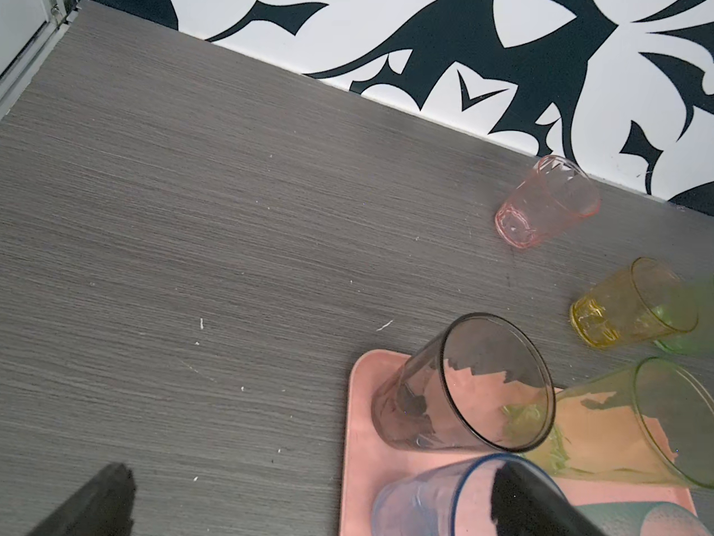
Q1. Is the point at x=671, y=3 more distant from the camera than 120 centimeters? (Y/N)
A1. N

